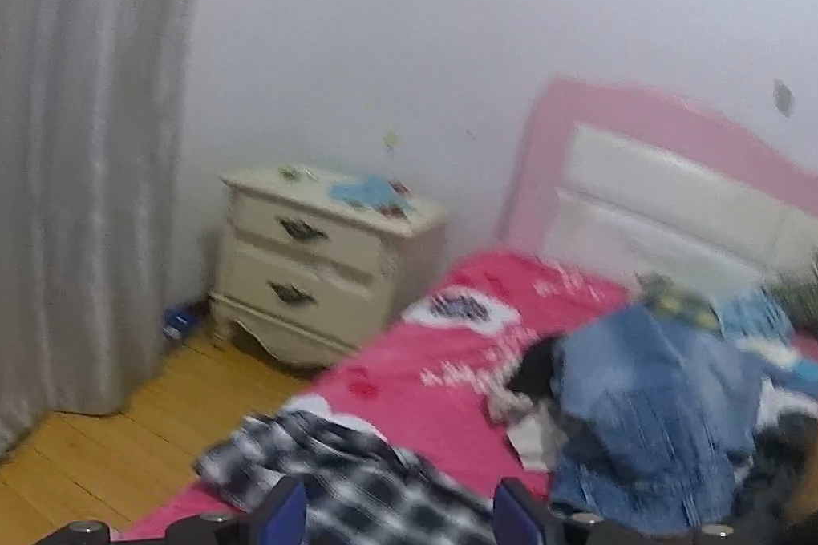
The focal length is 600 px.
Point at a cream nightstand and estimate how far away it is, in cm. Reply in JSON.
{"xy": [315, 274], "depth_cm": 161.3}
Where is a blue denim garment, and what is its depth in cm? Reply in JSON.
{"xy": [658, 401], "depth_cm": 74.4}
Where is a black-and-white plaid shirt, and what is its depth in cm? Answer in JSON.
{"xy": [391, 527], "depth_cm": 61.6}
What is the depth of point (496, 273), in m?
1.468
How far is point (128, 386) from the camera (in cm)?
150.8
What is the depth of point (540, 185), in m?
1.586
